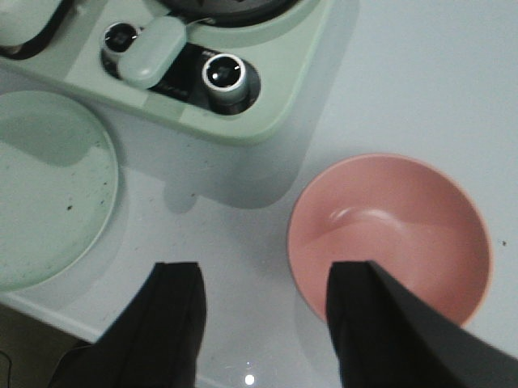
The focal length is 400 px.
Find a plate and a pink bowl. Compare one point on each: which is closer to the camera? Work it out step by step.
Plate: pixel (58, 159), depth ~ 36.7 cm
Pink bowl: pixel (387, 209), depth ~ 32.8 cm
Compare the depths: 32.8 < 36.7
Closer: pink bowl
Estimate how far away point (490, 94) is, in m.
0.361
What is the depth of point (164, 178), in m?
0.360
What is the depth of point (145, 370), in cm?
7.2
